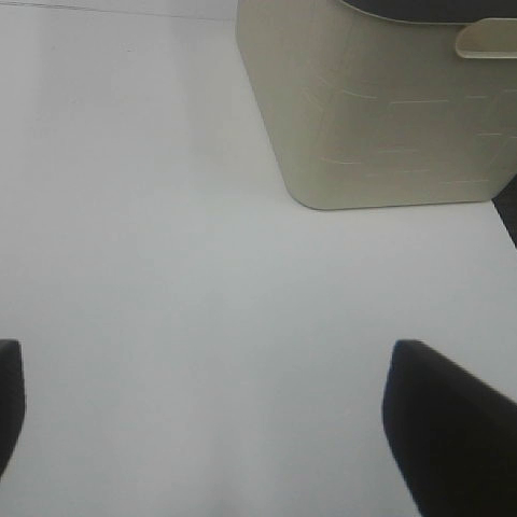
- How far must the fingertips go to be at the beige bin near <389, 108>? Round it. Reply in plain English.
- I estimate 13 inches.
